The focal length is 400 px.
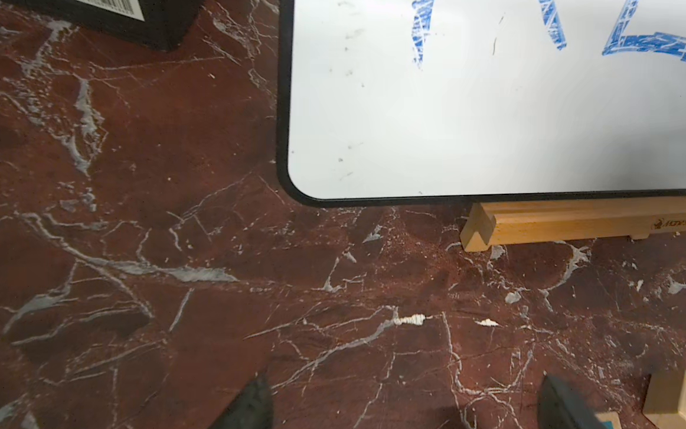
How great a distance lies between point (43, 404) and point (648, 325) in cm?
37.2

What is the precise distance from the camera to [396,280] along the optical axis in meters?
0.26

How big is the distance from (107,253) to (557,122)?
0.26 m

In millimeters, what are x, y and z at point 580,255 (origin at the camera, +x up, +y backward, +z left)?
(-31, -293, -188)

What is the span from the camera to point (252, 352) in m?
0.23

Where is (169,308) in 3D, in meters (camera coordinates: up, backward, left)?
(-0.045, -0.238, 0.090)

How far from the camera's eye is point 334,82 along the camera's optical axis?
17.5 centimetres

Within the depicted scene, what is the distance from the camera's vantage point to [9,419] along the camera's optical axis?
212 millimetres

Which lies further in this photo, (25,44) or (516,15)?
(25,44)

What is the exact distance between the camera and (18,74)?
0.900 ft

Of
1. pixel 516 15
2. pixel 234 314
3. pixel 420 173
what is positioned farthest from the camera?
pixel 234 314

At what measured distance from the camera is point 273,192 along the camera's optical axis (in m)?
0.27

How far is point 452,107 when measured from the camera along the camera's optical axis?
0.630ft

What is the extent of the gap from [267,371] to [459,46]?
18.7cm

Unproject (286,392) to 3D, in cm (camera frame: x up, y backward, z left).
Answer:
(-8.7, -23.0, 2.7)

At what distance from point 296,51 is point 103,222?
156 millimetres

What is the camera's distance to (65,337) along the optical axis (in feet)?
0.74

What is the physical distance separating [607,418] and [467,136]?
0.17 m

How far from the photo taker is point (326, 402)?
0.760ft

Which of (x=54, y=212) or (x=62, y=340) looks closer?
(x=62, y=340)

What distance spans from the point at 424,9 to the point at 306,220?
0.15 metres

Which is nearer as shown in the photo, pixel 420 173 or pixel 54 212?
pixel 420 173

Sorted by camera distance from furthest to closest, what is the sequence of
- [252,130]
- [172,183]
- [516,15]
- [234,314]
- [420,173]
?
[252,130], [172,183], [234,314], [420,173], [516,15]
